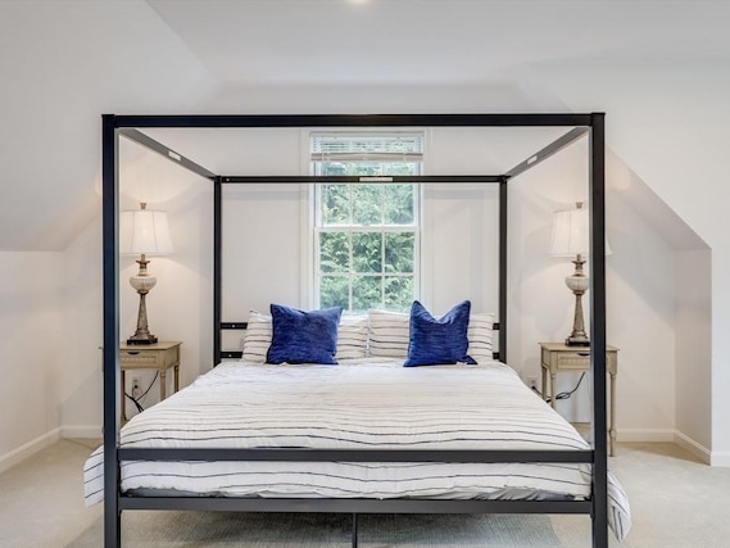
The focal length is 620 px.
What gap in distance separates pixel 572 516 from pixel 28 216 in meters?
3.46

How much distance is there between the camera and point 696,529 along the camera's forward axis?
2952 mm

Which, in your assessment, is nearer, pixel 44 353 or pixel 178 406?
pixel 178 406

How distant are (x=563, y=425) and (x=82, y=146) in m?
2.98

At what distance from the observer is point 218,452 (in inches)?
98.0

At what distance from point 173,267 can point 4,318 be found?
1.14 m

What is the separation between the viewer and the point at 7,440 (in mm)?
3860

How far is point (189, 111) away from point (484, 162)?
216cm

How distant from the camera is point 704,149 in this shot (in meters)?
3.95

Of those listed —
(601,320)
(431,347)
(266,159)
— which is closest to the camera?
(601,320)

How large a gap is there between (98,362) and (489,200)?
3.11 meters

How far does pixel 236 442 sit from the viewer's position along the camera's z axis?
8.29 feet

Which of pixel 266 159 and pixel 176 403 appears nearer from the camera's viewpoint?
pixel 176 403

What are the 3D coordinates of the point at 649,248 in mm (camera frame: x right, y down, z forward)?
(2040, -184, 4452)

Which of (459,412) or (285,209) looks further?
(285,209)

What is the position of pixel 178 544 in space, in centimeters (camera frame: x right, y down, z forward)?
(-83, 120, 276)

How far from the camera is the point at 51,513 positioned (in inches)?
123

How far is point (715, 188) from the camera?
3.95 metres

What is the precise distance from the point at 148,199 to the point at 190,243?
0.45m

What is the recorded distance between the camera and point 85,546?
275cm

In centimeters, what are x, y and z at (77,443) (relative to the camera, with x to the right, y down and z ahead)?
(-203, 120, 438)

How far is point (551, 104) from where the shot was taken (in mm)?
4238

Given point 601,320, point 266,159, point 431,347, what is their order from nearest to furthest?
point 601,320 → point 431,347 → point 266,159
